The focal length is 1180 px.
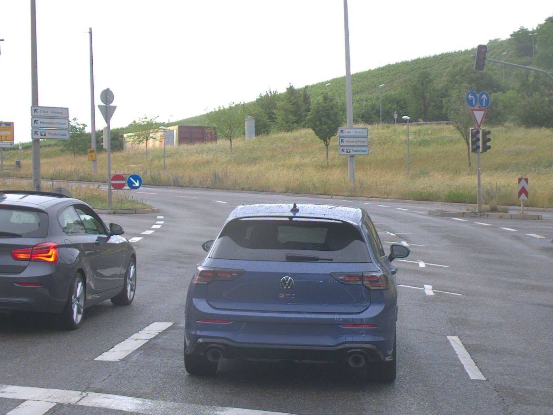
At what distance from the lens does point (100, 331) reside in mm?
12775

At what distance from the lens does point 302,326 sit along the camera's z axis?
8.88 metres

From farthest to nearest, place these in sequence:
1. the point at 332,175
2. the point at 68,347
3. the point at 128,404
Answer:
the point at 332,175 → the point at 68,347 → the point at 128,404

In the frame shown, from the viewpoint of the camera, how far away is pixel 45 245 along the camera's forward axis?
11.9 meters

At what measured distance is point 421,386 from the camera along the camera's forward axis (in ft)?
32.1

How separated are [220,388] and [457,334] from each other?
4947 millimetres

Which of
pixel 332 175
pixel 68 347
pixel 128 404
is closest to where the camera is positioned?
pixel 128 404

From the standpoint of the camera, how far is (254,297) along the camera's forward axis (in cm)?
897

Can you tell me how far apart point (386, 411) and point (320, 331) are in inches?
30.2

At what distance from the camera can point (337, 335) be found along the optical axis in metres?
8.88

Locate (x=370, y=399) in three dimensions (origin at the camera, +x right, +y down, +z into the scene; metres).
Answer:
(0.72, 1.45, 9.03)

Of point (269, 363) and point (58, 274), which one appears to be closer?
point (269, 363)

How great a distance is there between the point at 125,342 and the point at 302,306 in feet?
11.7

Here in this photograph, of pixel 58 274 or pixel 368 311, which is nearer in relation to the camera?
pixel 368 311

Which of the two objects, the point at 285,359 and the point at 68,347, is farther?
the point at 68,347

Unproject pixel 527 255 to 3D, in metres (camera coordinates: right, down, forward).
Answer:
(5.34, 1.01, 25.19)

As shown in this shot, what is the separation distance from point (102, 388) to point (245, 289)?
1.40 m

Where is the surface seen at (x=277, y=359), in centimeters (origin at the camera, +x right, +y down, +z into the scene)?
(1, 113, 882)

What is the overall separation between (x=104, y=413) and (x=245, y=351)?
4.19ft

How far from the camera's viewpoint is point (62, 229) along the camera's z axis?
39.8ft

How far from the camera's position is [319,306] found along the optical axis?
8956 millimetres

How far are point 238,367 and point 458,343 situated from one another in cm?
424

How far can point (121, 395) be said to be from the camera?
897cm
